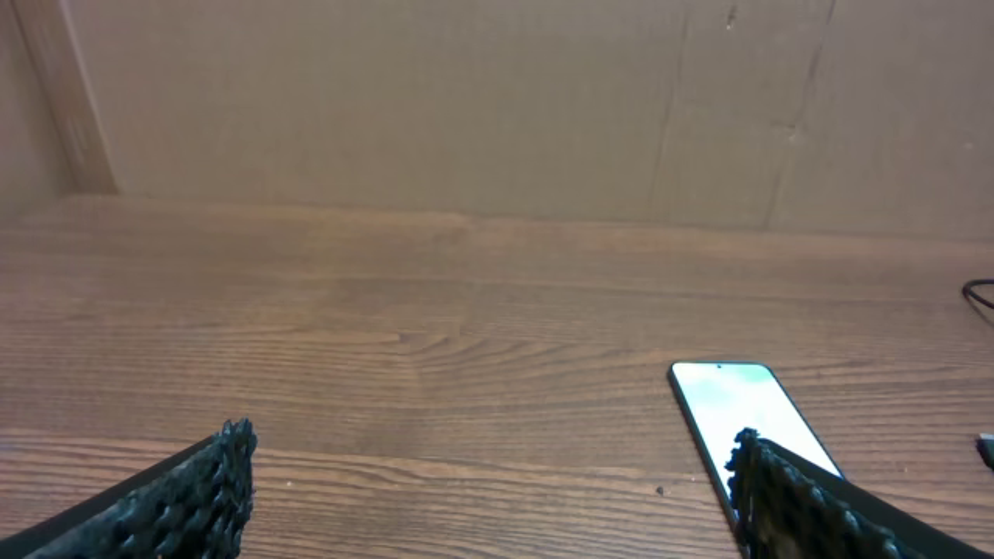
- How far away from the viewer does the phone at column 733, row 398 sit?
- about 345 millimeters
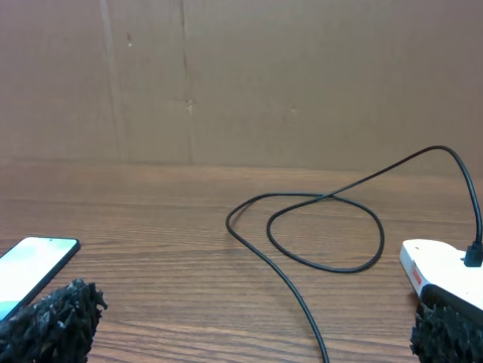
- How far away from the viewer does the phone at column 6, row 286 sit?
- about 335 millimeters
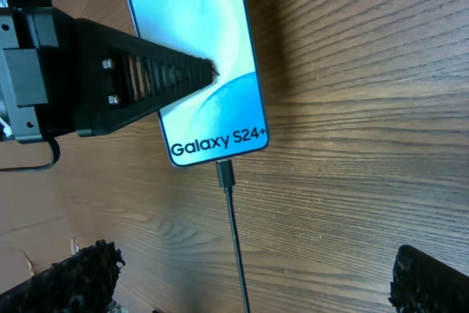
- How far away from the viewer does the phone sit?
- about 198 millimeters
